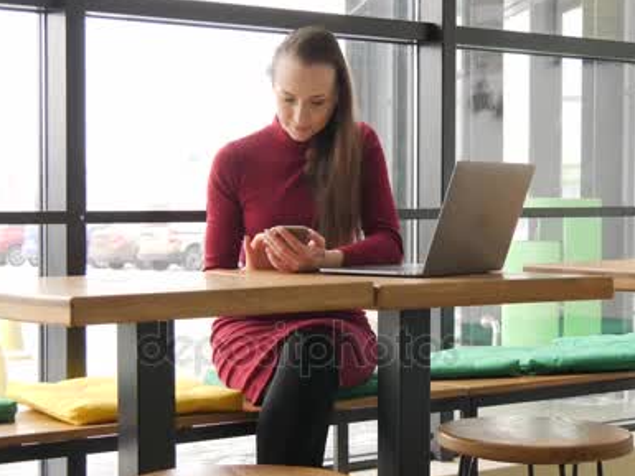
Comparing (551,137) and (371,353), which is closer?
(371,353)

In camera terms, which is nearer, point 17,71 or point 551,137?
point 17,71

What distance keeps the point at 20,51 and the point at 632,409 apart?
2502mm

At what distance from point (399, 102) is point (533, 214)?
0.63 metres

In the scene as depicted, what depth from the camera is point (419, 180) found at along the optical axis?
12.1ft

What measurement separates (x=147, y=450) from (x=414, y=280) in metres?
0.53

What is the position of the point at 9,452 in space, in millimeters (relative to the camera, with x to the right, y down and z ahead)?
(-570, 397, 2268)

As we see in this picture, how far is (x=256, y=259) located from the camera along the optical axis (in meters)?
2.40

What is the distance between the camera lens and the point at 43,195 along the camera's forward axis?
9.98ft

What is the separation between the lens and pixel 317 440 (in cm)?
226

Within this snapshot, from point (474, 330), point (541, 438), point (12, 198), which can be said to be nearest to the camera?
point (541, 438)

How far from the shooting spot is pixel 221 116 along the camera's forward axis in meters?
3.33

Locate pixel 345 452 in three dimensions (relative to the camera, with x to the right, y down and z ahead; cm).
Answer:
(7, 55, 314)

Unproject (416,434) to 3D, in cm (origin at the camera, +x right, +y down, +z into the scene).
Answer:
(18, 36, 224)

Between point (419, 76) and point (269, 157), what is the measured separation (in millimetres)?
1131

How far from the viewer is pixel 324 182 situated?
2.71m

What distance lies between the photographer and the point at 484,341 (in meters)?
3.92

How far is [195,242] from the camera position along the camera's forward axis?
328 centimetres

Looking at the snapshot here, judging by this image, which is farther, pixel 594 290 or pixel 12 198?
pixel 12 198

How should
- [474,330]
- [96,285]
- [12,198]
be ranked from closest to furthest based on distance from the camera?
[96,285]
[12,198]
[474,330]

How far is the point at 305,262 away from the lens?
2.31 meters

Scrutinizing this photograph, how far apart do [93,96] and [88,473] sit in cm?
95

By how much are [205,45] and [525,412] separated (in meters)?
1.65
